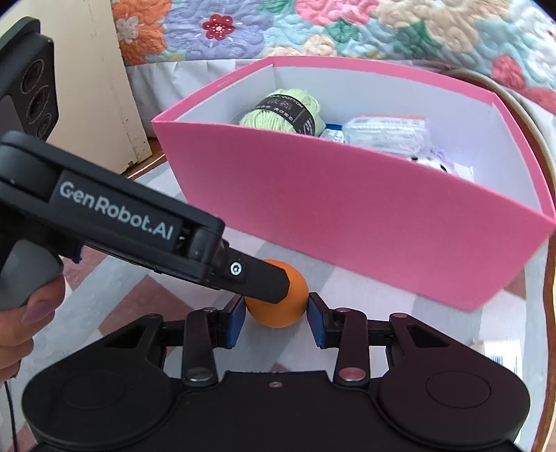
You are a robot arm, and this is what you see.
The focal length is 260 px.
Operator: In terms of distance from the camera, by what margin does the surface at <138, 99> exceed the surface at <269, 248>, in centimetres? A rough figure will do. Don't use digits.
Robot: Fifteen centimetres.
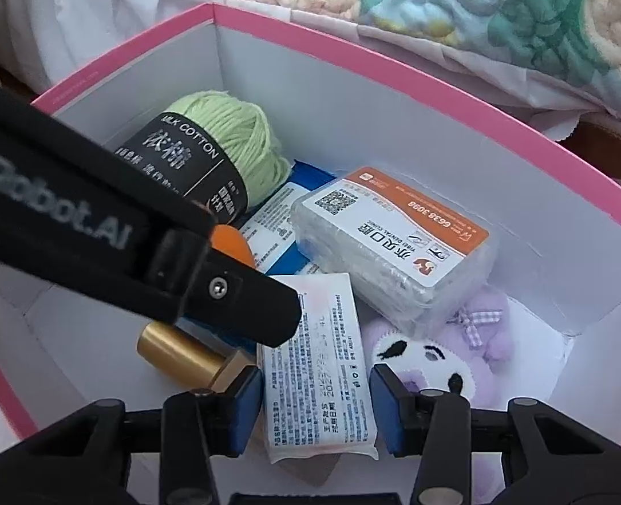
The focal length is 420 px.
Operator: In terms of distance from the camera, by what margin does the surface at <194, 126> exceed the surface at <605, 275>, in centimetres? A rough figure will do. Don't use digits.
Robot: Four centimetres.
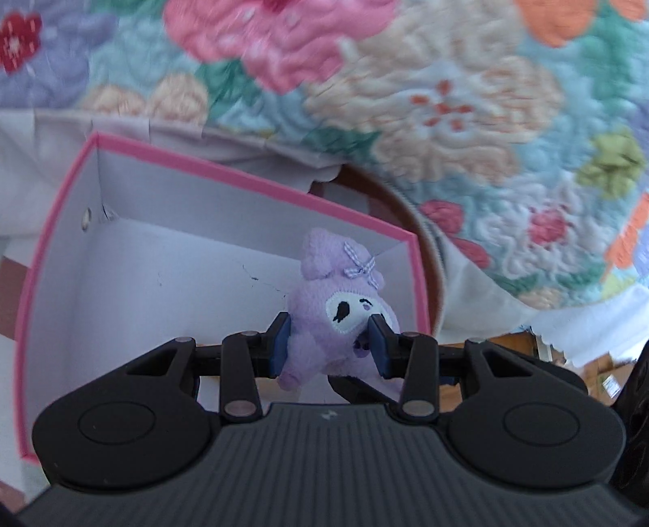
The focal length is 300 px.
Operator: In terms of distance from the camera, by what margin does the surface at <256, 289> exceed the surface at <107, 210>, in centimetres? A rough figure will do. Don't use digits.
Robot: Seven centimetres.
